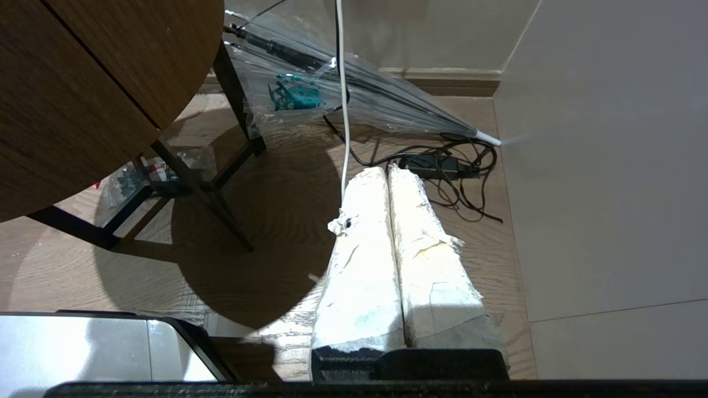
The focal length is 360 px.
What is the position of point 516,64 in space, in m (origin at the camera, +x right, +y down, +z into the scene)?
(0.333, -0.281, 0.722)

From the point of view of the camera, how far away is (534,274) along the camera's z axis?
0.646 meters

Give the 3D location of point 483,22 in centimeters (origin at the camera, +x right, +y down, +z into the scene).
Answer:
(24.4, -33.7, 66.4)

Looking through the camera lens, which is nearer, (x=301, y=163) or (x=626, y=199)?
(x=626, y=199)

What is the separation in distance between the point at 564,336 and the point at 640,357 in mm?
152

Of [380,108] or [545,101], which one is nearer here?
[545,101]

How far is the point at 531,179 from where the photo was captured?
66.0 centimetres

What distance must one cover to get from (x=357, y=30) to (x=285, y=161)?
0.990 ft

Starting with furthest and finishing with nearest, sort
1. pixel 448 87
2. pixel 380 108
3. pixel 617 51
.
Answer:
pixel 448 87, pixel 380 108, pixel 617 51

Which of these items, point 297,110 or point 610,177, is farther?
point 297,110

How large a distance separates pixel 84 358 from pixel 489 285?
63.8cm

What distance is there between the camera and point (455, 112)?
82.3 centimetres

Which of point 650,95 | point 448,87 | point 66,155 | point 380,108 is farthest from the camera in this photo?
point 448,87

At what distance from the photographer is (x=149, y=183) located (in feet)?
2.311

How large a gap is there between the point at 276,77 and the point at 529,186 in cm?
52.0

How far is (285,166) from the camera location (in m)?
0.768

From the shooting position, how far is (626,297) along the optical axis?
1.362 ft

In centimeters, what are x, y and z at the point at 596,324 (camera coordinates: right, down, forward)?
(32.4, 16.5, 46.9)

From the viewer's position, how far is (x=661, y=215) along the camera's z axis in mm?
365

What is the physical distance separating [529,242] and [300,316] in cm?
45.4

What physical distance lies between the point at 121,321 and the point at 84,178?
0.707 feet

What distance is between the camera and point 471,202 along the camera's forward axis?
0.744 metres

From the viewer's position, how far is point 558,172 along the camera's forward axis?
1.849 feet
